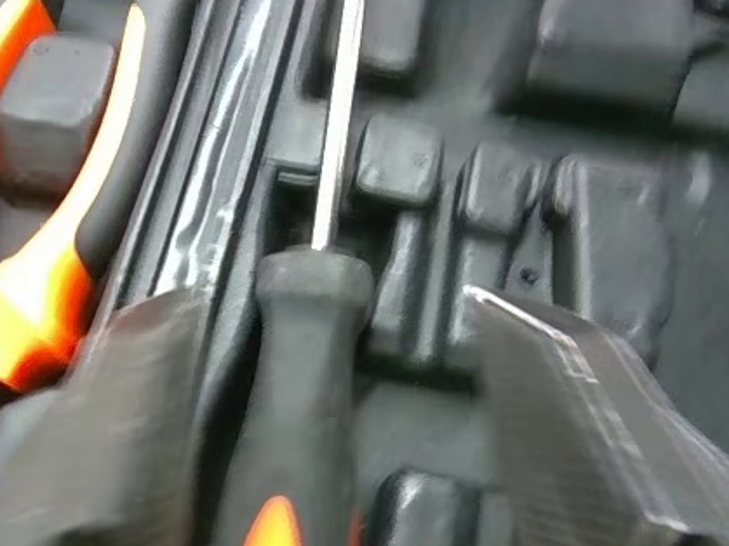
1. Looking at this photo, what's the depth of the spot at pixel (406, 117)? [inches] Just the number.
6
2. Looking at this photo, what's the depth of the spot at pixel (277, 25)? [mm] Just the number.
141
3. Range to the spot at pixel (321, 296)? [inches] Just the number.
5
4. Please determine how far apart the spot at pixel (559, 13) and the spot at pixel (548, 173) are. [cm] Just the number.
4
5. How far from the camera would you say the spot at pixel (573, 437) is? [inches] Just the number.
3
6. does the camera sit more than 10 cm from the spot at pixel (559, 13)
Yep
